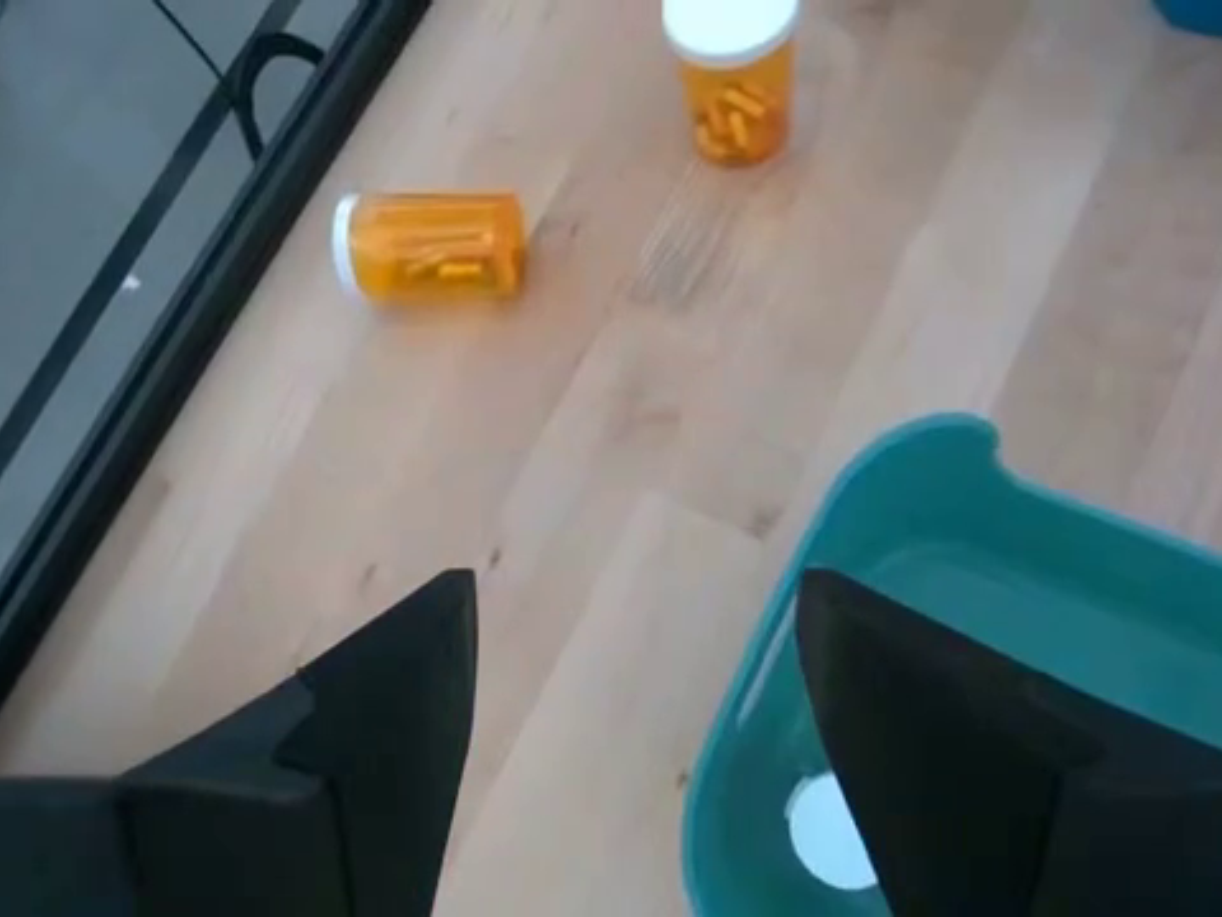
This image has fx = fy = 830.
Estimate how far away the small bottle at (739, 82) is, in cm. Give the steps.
Real span ≈ 4.0 cm
Endpoints: (683, 82), (793, 82)
Span in pixels = 793 - 683 = 110 px
Distance from the camera = focal length · real span / span in pixels = 830 · 4.0 / 110 = 30.2 cm
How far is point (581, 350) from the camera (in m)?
0.320
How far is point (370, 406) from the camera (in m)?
0.339
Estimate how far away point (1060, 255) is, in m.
0.282
